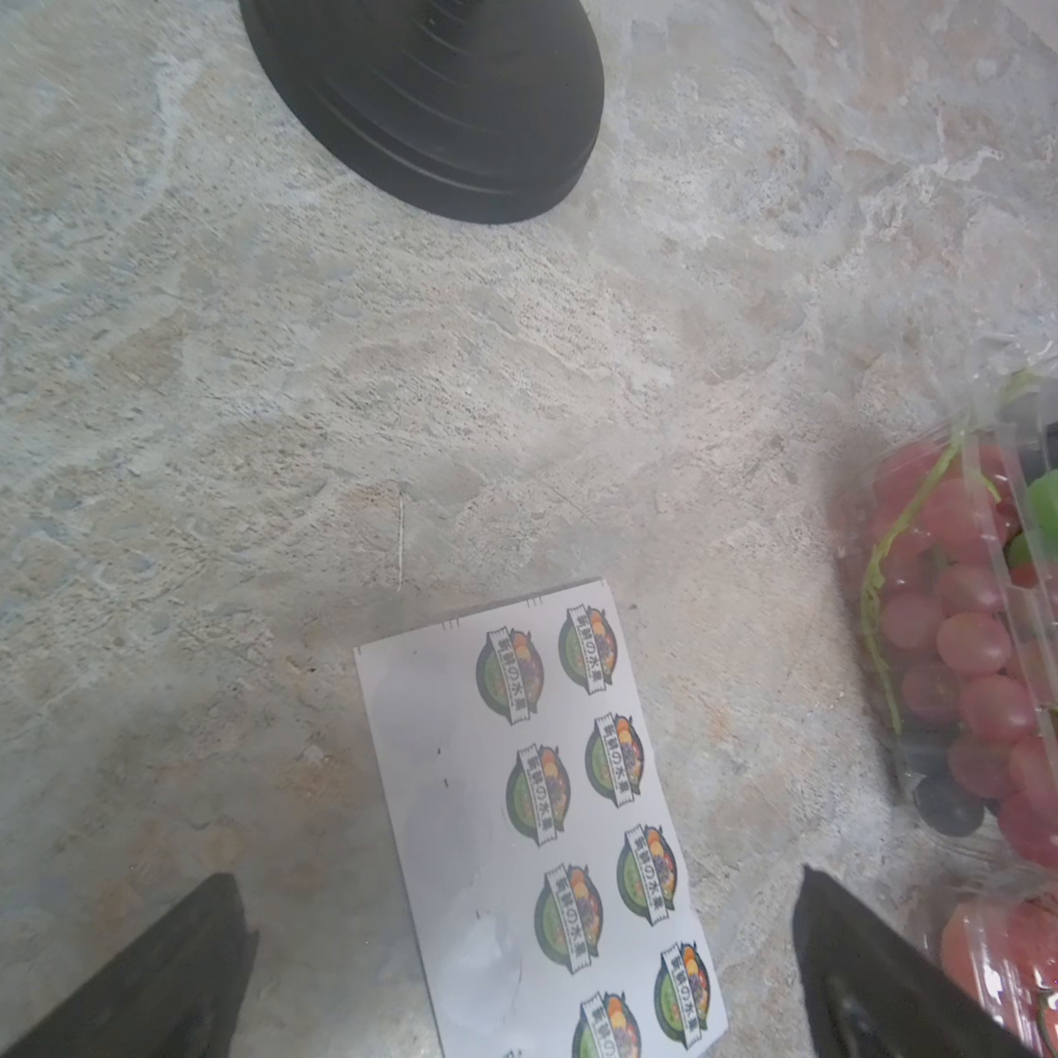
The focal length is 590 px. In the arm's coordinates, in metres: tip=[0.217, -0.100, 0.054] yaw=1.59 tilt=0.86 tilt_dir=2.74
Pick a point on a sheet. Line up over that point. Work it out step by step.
Sheet: pixel (526, 805)
Going straight down, the gripper lands at: (436, 847)
Gap right in the picture ≈ 0.022 m
Gap up in the picture ≈ 0.007 m
Picture right, in the arm's axes = (cos(yaw), sin(yaw)) = (cos(1.59), sin(1.59)) = (-0.019, 1.000)
Picture up, in the arm's axes = (-sin(yaw), cos(yaw)) = (-1.000, -0.019)
Move = gap right × picture right + gap up × picture up = 0.022 × (-0.019, 1.000) + 0.007 × (-1.000, -0.019) = (-0.007, 0.022) m
Target = tip + move = (0.217, -0.100) + (-0.007, 0.022) = (0.210, -0.078) m
Length of the move = √((-0.007)² + 0.022²) = 0.023 m
Lined up before the move (within 0.02 m)? 0.023 ≥ 0.02, so no
